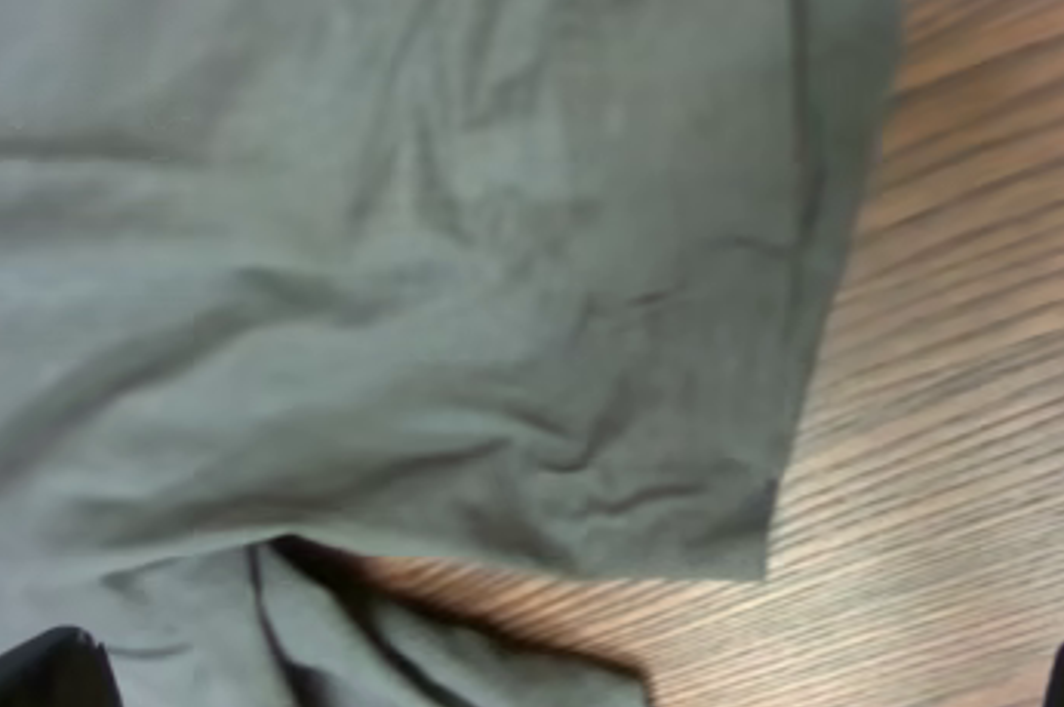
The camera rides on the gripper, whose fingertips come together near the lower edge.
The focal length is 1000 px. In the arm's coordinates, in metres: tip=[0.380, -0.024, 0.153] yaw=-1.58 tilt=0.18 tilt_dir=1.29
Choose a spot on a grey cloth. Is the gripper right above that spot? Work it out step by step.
Grey cloth: pixel (241, 124)
Going straight down, the gripper lands at: (696, 222)
Offset right in the picture: about -0.117 m
Offset up in the picture: about 0.019 m
Picture right, in the arm's axes = (cos(yaw), sin(yaw)) = (cos(-1.58), sin(-1.58)) = (-0.009, -1.000)
Picture up, in the arm's axes = (-sin(yaw), cos(yaw)) = (1.000, -0.009)
Move = offset right * picture right + offset up * picture up = -0.117 * (-0.009, -1.000) + 0.019 * (1.000, -0.009) = (0.020, 0.117) m
New position = tip + move = (0.380, -0.024) + (0.020, 0.117) = (0.400, 0.093) m
Length of the move = sqrt(0.020^2 + 0.117^2) = 0.119 m
Lined up (within 0.02 m)? 0.119 >= 0.02, so no
